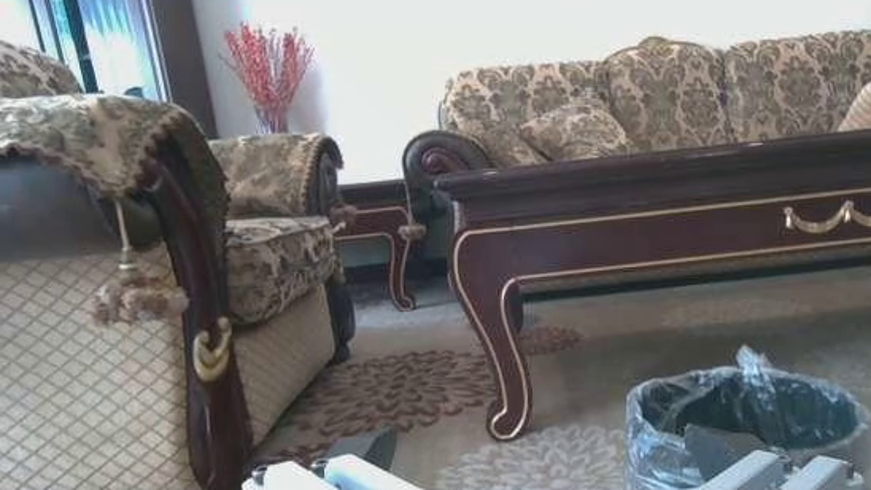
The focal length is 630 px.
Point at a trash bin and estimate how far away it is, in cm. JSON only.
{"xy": [800, 414], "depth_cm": 66.7}
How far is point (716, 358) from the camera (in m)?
1.529
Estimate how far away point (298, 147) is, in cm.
171.6
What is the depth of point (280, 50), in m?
2.948
